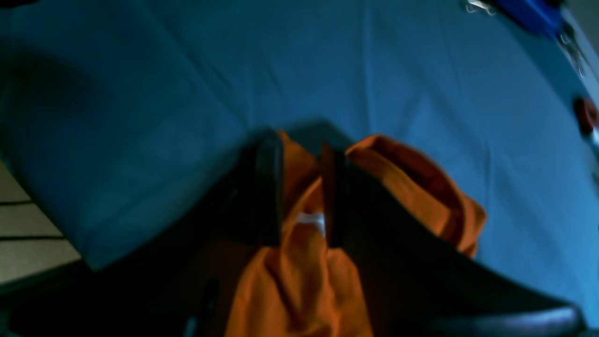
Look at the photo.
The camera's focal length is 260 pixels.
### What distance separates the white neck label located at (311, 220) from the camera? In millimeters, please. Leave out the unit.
217

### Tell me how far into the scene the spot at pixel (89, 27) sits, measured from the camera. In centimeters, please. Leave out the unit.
21.7

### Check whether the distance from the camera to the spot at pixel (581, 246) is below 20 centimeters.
no

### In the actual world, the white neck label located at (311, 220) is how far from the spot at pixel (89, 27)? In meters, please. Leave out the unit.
0.253

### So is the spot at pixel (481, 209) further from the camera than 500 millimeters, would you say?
no

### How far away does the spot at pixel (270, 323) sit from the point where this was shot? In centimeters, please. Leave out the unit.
19.7

